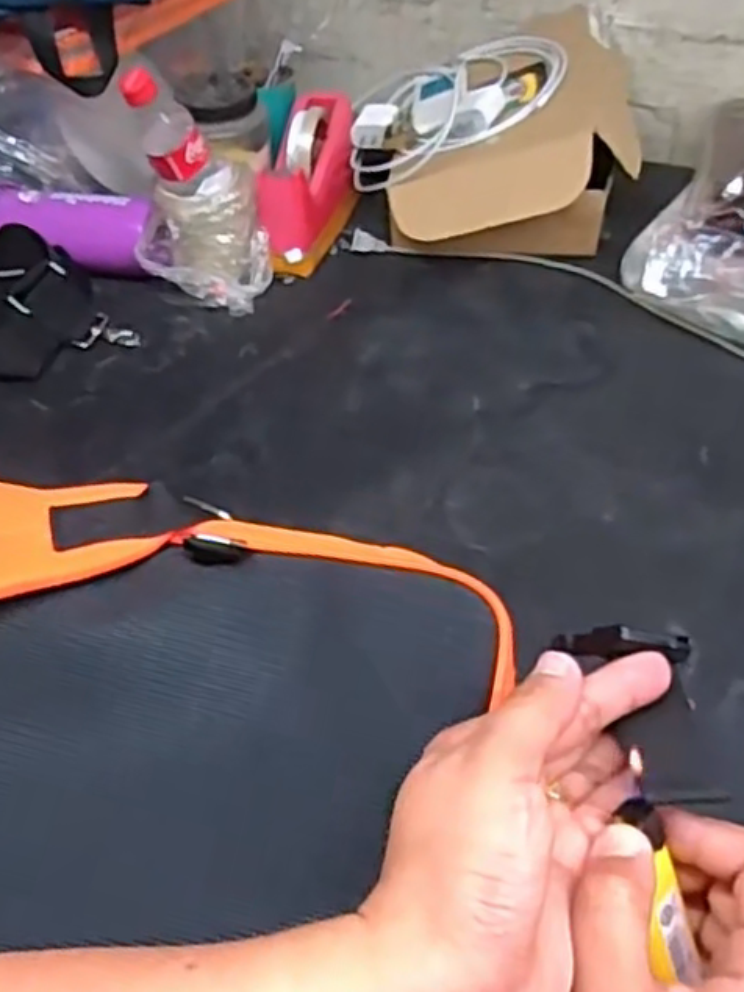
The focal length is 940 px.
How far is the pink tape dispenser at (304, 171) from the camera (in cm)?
98.1
